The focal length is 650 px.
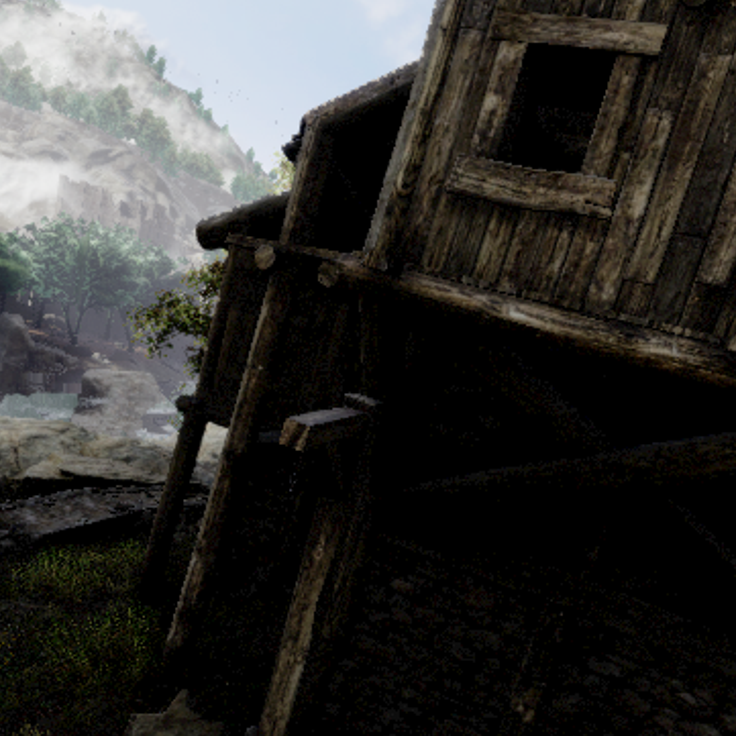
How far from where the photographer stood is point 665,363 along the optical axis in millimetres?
4889

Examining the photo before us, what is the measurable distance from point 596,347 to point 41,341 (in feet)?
201

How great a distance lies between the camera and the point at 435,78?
5.81m

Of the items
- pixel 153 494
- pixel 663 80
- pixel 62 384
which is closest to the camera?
pixel 663 80

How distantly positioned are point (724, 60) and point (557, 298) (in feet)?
6.58

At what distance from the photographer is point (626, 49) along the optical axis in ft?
17.2

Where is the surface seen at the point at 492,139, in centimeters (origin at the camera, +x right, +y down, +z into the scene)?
(102, -181, 560)

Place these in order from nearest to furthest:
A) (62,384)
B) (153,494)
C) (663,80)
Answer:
1. (663,80)
2. (153,494)
3. (62,384)

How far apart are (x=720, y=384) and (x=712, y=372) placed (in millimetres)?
117

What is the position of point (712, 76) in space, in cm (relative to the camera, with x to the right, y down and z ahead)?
(252, -208, 504)

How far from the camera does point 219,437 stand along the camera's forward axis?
1281 inches

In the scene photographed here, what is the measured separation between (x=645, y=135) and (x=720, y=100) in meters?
0.54

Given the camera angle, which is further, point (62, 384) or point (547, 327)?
point (62, 384)

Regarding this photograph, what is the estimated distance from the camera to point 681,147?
5.07m

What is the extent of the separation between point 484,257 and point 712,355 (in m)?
1.93

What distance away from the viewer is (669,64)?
5191 mm

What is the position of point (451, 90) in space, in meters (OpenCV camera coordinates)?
(0.71, -2.26, 5.80)

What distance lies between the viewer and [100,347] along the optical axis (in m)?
69.2

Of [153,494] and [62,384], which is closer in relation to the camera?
[153,494]

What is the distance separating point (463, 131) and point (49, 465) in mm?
20611

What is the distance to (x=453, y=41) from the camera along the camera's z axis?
19.1ft

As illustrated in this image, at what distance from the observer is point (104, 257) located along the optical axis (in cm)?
6257
